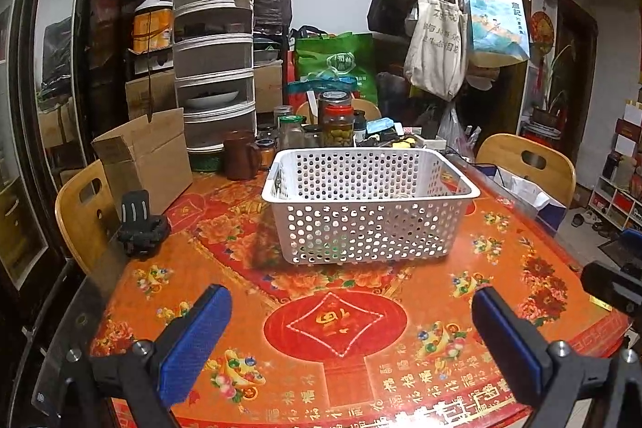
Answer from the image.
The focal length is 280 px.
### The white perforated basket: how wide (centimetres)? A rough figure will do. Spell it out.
Twenty-seven centimetres.

